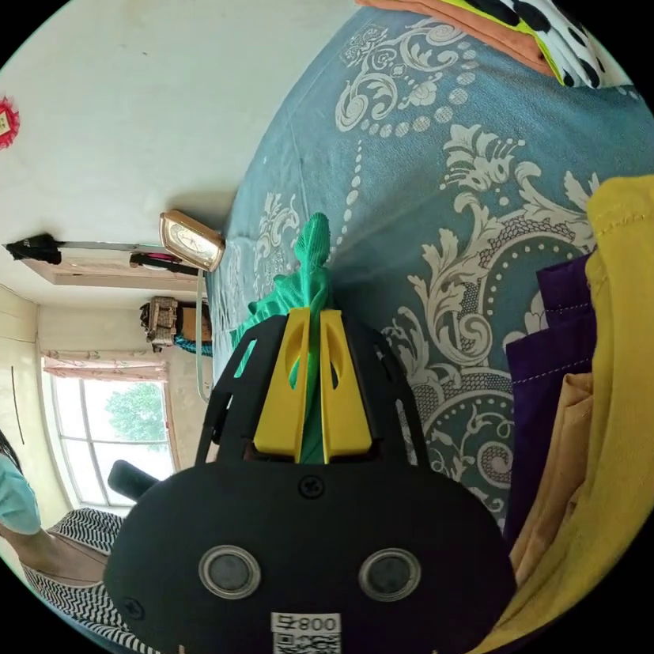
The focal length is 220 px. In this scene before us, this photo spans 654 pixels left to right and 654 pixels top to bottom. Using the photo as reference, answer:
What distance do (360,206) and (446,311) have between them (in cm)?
16.0

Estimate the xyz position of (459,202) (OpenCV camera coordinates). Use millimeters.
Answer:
(106, -96, 141)

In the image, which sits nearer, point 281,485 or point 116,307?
point 281,485

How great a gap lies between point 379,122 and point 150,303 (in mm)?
2981

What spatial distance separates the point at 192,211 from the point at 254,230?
2.090 ft

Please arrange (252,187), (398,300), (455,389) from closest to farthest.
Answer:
(455,389) → (398,300) → (252,187)

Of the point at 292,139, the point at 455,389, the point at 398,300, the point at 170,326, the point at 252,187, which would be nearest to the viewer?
the point at 455,389

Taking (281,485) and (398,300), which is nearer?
(281,485)

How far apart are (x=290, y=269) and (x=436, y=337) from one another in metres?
0.300

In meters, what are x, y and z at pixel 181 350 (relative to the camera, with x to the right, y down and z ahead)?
(-2.291, 0.396, 3.036)

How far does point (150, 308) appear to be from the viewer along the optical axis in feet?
7.054

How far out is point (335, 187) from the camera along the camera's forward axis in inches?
10.79

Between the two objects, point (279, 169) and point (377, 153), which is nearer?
point (377, 153)

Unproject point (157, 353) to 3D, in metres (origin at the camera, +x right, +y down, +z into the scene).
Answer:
(-2.577, 0.440, 2.776)

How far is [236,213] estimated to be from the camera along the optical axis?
2.631 feet

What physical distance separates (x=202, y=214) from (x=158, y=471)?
4.154 meters

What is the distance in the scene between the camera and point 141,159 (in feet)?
1.626

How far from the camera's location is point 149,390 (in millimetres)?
2784

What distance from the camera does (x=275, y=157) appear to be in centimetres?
45.8

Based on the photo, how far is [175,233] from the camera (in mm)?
975

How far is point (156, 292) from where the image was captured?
2104mm

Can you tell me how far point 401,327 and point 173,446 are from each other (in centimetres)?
411.7

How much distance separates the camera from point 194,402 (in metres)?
3.058
